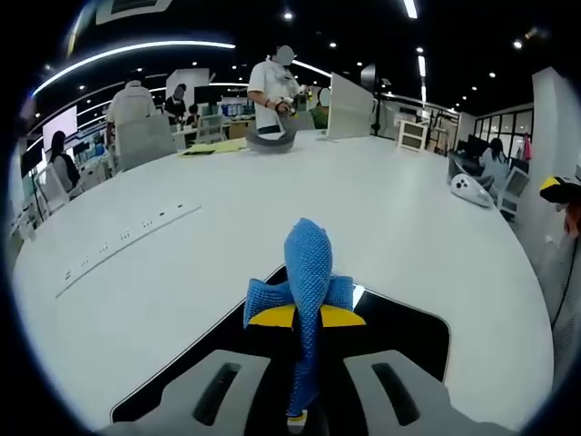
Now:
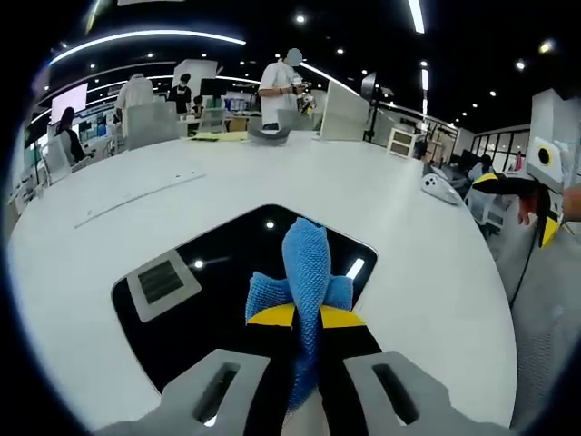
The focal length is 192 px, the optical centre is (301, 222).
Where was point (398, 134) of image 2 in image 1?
[409, 126]
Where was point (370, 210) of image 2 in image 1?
[417, 241]
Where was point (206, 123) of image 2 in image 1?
[204, 132]
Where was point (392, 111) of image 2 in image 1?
[391, 101]
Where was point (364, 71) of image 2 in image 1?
[359, 63]
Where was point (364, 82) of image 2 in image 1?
[362, 74]
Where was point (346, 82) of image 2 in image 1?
[344, 76]
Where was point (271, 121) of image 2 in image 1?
[268, 124]
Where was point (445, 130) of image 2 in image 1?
[446, 115]
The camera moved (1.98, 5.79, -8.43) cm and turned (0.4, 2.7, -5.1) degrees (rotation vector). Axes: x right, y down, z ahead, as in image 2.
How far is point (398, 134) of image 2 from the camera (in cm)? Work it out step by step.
Same point in image 1: (409, 126)
Lens distortion: too large to triangulate
Depth by eye: about 109.7 cm
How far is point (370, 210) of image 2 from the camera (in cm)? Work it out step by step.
Same point in image 1: (417, 241)
Lens distortion: too large to triangulate
Depth by eye: about 30.3 cm
